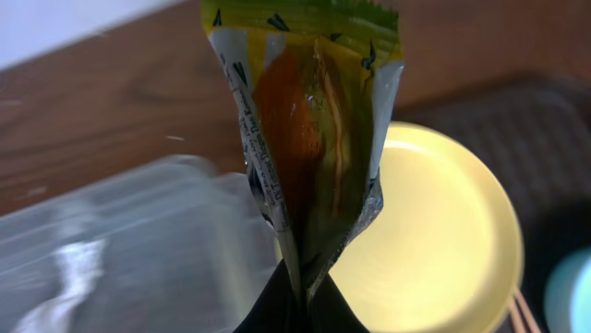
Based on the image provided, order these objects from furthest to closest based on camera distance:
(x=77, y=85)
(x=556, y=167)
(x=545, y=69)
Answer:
(x=77, y=85)
(x=545, y=69)
(x=556, y=167)

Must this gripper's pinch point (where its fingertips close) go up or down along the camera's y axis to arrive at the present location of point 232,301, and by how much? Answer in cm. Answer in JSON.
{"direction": "down", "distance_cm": 8.2}

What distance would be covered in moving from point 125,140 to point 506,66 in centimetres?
38.4

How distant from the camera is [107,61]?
337mm

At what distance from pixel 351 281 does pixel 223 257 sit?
0.372ft

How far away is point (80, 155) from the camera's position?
31.4cm

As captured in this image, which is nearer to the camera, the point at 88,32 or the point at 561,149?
the point at 561,149

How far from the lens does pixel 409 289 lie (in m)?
0.243

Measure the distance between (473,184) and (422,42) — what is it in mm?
148

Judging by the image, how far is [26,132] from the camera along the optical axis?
330mm

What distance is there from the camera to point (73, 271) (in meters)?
0.267

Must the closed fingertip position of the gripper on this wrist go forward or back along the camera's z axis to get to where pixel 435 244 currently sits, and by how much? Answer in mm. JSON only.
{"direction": "forward", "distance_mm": 152}

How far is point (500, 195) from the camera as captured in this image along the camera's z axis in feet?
0.763

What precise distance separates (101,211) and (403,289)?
0.947 ft

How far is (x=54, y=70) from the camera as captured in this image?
13.53 inches

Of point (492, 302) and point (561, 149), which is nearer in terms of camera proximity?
point (492, 302)

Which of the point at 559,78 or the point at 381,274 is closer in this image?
the point at 381,274

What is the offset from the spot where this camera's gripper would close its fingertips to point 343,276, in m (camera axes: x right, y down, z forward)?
(0.039, 0.058, 0.157)

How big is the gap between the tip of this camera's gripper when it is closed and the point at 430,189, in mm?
199

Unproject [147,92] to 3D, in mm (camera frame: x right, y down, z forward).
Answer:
(-162, -80, 321)

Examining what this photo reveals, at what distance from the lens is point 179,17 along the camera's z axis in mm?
338

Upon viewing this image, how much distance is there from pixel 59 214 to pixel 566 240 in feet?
1.498

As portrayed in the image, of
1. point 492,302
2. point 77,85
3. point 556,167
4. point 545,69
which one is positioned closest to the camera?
point 492,302

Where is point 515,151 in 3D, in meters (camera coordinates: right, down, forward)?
(0.190, -0.014, 0.259)

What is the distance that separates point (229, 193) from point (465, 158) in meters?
0.207

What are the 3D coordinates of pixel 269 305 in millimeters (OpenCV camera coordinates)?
(-6, 30, 64)

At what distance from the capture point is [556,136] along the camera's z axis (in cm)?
25.7
